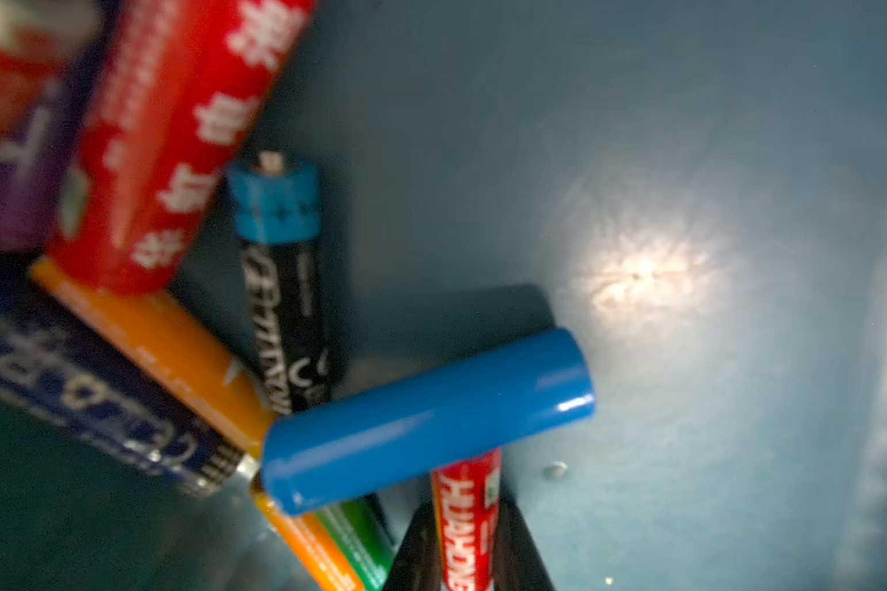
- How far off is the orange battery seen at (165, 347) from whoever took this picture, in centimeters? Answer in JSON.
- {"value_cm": 6.1}
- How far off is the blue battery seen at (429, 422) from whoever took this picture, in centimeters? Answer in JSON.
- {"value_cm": 5.6}
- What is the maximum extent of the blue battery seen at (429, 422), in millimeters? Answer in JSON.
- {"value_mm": 50}
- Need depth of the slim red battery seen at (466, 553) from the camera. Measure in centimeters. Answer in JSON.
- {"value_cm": 8.4}
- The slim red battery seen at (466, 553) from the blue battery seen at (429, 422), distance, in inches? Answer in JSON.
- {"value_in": 1.8}
